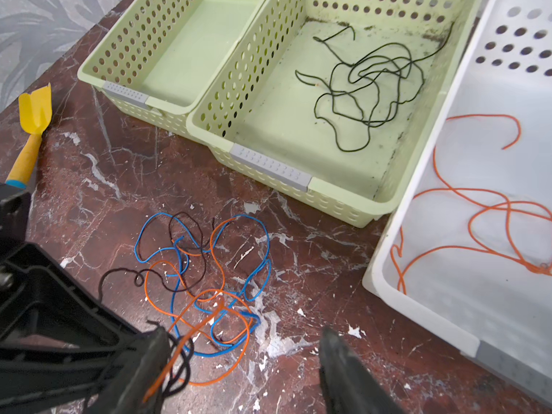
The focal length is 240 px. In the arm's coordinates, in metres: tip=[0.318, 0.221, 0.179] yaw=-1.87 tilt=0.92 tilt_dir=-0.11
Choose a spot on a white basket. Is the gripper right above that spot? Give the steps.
White basket: pixel (518, 319)
Going straight down, the gripper lands at: (282, 326)
Error right in the picture ≈ 0.195 m
Error up in the picture ≈ 0.008 m
Picture right, in the arm's axes = (cos(yaw), sin(yaw)) = (cos(-1.87), sin(-1.87)) = (-0.295, -0.956)
Picture up, in the arm's axes = (-sin(yaw), cos(yaw)) = (0.956, -0.295)
Move = error right × picture right + error up × picture up = 0.195 × (-0.295, -0.956) + 0.008 × (0.956, -0.295) = (-0.050, -0.189) m
New position = tip + move = (0.318, 0.221) + (-0.050, -0.189) = (0.268, 0.032) m
Length of the move = √((-0.050)² + (-0.189)²) = 0.196 m
Lined up (within 0.02 m)? 0.196 ≥ 0.02, so no
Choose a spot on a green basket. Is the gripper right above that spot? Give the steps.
Green basket: pixel (257, 126)
Going straight down, the gripper lands at: (282, 326)
Error right in the picture ≈ -0.019 m
Error up in the picture ≈ 0.228 m
Picture right, in the arm's axes = (cos(yaw), sin(yaw)) = (cos(-1.87), sin(-1.87)) = (-0.295, -0.956)
Picture up, in the arm's axes = (-sin(yaw), cos(yaw)) = (0.956, -0.295)
Move = error right × picture right + error up × picture up = -0.019 × (-0.295, -0.956) + 0.228 × (0.956, -0.295) = (0.224, -0.049) m
New position = tip + move = (0.318, 0.221) + (0.224, -0.049) = (0.542, 0.172) m
Length of the move = √(0.224² + (-0.049)²) = 0.229 m
Lined up (within 0.02 m)? 0.229 ≥ 0.02, so no
